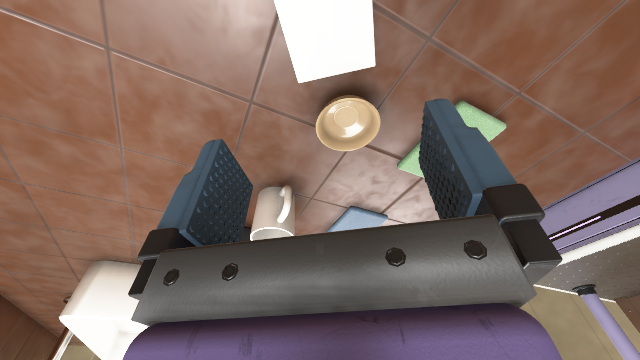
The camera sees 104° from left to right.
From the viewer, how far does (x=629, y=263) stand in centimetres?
56.5

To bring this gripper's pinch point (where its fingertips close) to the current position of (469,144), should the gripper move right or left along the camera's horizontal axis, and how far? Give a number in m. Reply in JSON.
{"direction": "right", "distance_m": 0.049}

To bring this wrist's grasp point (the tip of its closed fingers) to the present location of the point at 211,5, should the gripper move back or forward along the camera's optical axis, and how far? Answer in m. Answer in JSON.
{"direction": "forward", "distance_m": 0.107}

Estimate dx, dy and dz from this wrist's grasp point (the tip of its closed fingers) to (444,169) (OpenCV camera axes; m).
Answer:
(0.044, 0.011, -0.036)

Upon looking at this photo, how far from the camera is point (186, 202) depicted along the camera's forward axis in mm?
98

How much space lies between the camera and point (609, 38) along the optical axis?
0.27 metres

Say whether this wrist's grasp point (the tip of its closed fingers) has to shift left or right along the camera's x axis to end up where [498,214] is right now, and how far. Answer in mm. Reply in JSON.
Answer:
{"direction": "right", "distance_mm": 46}

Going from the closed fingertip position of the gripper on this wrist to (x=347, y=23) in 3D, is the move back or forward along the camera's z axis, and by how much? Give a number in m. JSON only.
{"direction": "forward", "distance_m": 0.119}

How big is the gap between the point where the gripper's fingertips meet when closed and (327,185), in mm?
310

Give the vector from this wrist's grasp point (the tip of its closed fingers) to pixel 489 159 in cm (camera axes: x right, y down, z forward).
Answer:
(5.2, 0.9, -5.0)

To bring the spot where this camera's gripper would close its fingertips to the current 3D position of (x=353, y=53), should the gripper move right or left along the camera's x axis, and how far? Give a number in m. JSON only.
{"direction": "right", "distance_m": 0.033}

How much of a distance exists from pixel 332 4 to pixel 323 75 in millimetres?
69

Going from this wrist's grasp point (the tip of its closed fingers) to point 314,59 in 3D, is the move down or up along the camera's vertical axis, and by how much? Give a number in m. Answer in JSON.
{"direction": "up", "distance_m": 0.116}

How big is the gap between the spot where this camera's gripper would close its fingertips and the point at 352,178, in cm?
30.2

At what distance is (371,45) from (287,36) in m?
0.09

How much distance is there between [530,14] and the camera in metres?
0.25

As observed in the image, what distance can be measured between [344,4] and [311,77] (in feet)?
0.26

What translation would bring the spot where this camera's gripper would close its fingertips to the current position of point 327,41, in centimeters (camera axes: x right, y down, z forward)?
(0.5, -12.8, 13.1)

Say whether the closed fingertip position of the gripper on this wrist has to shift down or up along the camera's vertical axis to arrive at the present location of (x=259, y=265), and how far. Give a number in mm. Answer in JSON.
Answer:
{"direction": "down", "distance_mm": 38}

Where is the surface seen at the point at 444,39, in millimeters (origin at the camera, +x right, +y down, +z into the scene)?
(132, -148, 266)
